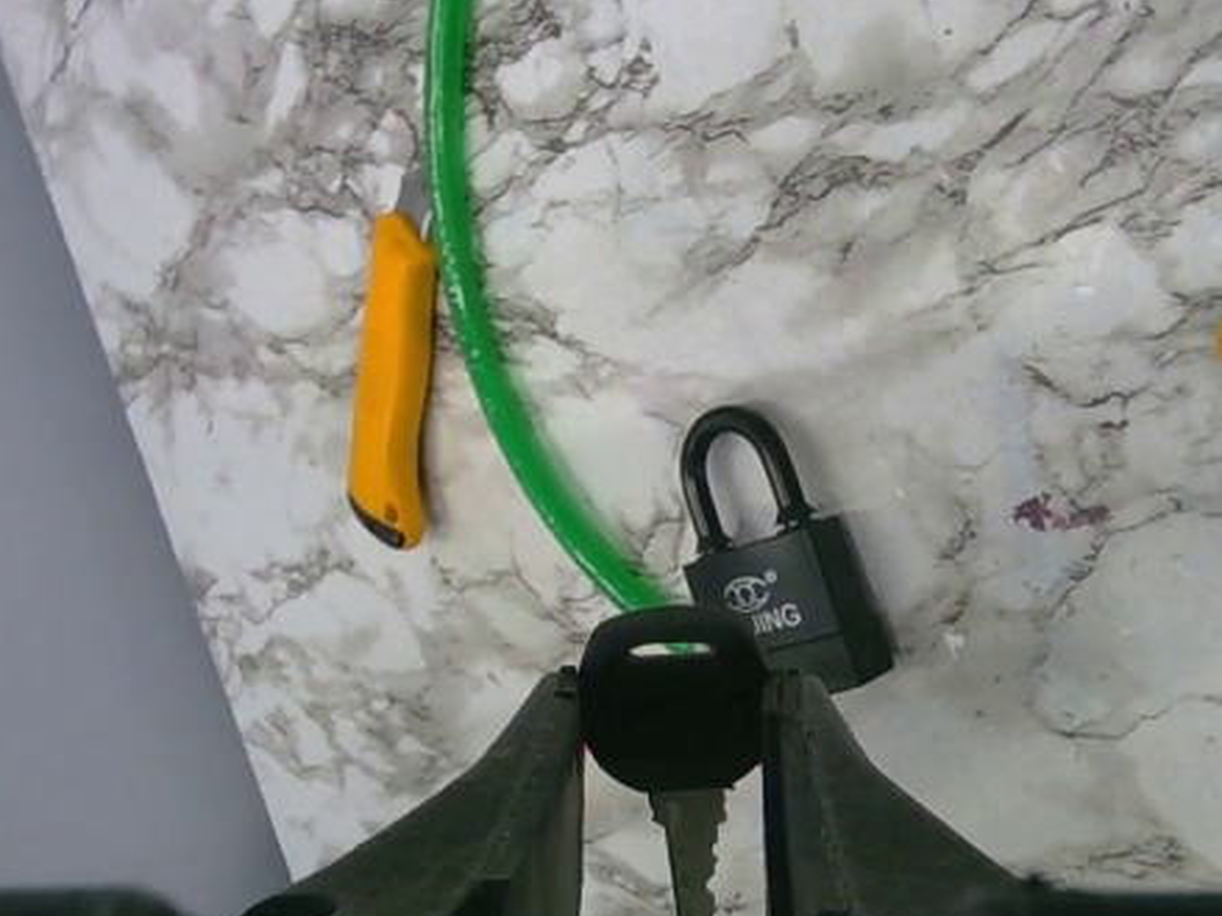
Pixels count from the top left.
> What's the physical length of the black padlock at (797, 583) (cm)?
9.0 centimeters
> The yellow utility knife at (402, 268) width (cm)?
2.8 centimeters
> Where along the depth axis is the black padlock at (797, 583), counting from the camera (cm)?
30.5 centimeters
> Longest visible extent of the yellow utility knife at (402, 268) (cm)?
13.6 centimeters
> What's the depth of the key at (691, 817) in this frame (cm)?
15.9 centimeters
